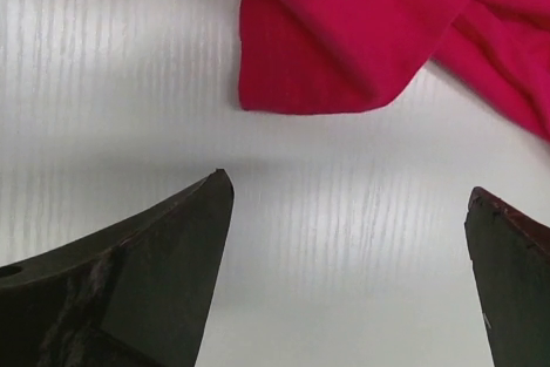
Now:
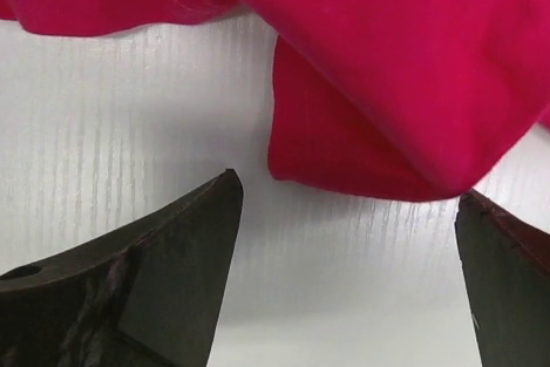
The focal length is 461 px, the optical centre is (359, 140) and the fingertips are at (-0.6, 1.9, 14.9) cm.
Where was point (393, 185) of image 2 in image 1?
[339, 100]
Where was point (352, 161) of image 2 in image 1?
[306, 86]
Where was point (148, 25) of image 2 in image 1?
out of view
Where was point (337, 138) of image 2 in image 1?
[293, 69]
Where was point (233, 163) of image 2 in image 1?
[209, 99]
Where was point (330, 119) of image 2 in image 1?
[287, 55]
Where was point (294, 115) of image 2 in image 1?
[258, 55]
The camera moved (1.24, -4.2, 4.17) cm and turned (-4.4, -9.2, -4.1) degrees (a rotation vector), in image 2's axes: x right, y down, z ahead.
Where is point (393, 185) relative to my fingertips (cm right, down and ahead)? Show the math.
Same point in image 1: (339, 100)
Lens distortion: small
With the camera's turn undone = (339, 100) rotated by (4.4, 9.2, 4.1) degrees = (418, 65)
Parallax in y = 65 - 185 = -120 px
Pixels from centre = 65 - 140 = -75 px
Depth = (focal length * move down - pixels from centre * move ahead) / parallax = (461 * (-4.2) - (-75) * 4.17) / (-120) = (-1936.2 - (-312.75)) / (-120) = -1623.45 / (-120) = 13.5 cm
Right of the camera = (x - centre x) * depth / focal length = (393 - 359) * 13.5 / 461 = 1.0 cm
Down from the camera = (y - centre y) * depth / focal length = (185 - 140) * 13.5 / 461 = 1.3 cm
From the fingertips = (right, down, depth) - fingertips = (1.0, 1.3, 13.5) - (-0.6, 1.9, 14.9) = (1.6, -0.6, -1.4) cm
Between the fingers? maybe
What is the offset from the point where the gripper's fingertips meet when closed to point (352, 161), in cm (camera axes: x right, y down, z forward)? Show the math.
Same point in image 1: (306, 86)
Lens distortion: small
With the camera's turn undone = (306, 86) rotated by (4.4, 9.2, 4.1) degrees = (385, 49)
Parallax in y = 49 - 161 = -112 px
Pixels from centre = 49 - 140 = -91 px
Depth = (focal length * move down - pixels from centre * move ahead) / parallax = (461 * (-4.2) - (-91) * 4.17) / (-112) = (-1936.2 - (-379.47)) / (-112) = -1556.73 / (-112) = 13.9 cm
Right of the camera = (x - centre x) * depth / focal length = (352 - 359) * 13.9 / 461 = -0.2 cm
Down from the camera = (y - centre y) * depth / focal length = (161 - 140) * 13.9 / 461 = 0.6 cm
From the fingertips = (right, down, depth) - fingertips = (-0.2, 0.6, 13.9) - (-0.6, 1.9, 14.9) = (0.4, -1.3, -1.0) cm
Between the fingers? maybe
